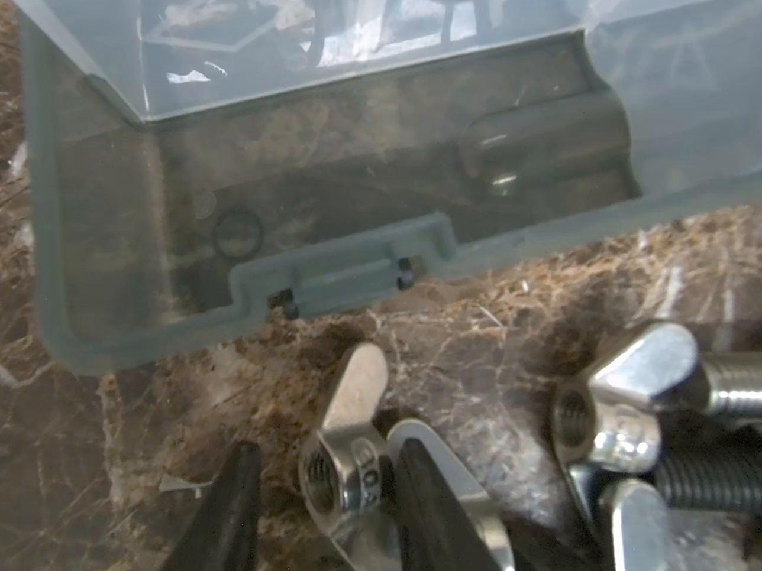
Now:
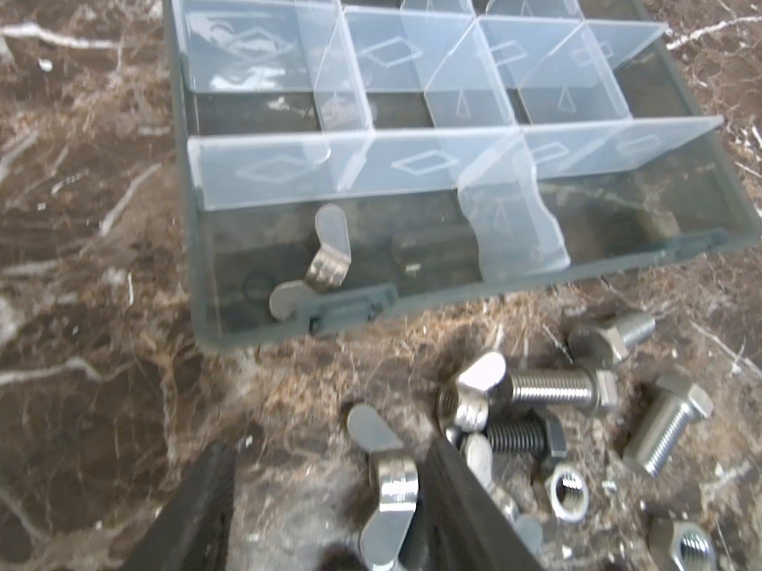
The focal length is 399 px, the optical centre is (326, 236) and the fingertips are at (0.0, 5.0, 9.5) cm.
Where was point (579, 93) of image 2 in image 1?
out of view
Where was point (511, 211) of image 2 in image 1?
[716, 48]
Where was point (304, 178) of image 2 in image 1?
[287, 39]
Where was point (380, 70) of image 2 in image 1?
out of view
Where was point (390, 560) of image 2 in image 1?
out of view
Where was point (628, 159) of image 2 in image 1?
out of view
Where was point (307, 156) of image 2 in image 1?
out of view
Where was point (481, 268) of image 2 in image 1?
[636, 171]
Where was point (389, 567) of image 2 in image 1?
out of view
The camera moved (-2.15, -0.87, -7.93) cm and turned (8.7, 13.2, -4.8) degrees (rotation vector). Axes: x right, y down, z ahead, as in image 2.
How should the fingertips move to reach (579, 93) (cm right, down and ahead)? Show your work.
In image 1: out of view, so can't triangulate
Depth by eye ≈ 22.8 cm
Right of the camera ≈ 14.5 cm
Down from the camera ≈ -7.7 cm
From the fingertips = (right, down, depth) − fingertips = (14.5, -7.7, 22.8) − (0.0, 5.0, 9.5) = (14.5, -12.7, 13.3) cm
Between the fingers? no
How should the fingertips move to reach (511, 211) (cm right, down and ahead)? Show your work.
In image 1: (716, 48)
Lens distortion: small
Corrected for the turn = (716, 48) rotated by (-8.7, -13.2, 4.8) degrees = (563, 164)
Disparity in x = 563 − 511 = 52 px
Pixels from centre = 563 − 326 = 237 px
Depth = (focal length × move right − pixels from centre × move ahead) / disparity = (399 × (-2.15) − 237 × (-7.93)) / 52 = (-857.85 − (-1879.41)) / 52 = 1021.56 / 52 = 19.6 cm
Right of the camera = (x − centre x) × depth / focal length = (511 − 326) × 19.6 / 399 = 9.1 cm
Down from the camera = (y − centre y) × depth / focal length = (211 − 236) × 19.6 / 399 = -1.2 cm
From the fingertips = (right, down, depth) − fingertips = (9.1, -1.2, 19.6) − (0.0, 5.0, 9.5) = (9.1, -6.2, 10.1) cm
Between the fingers? no
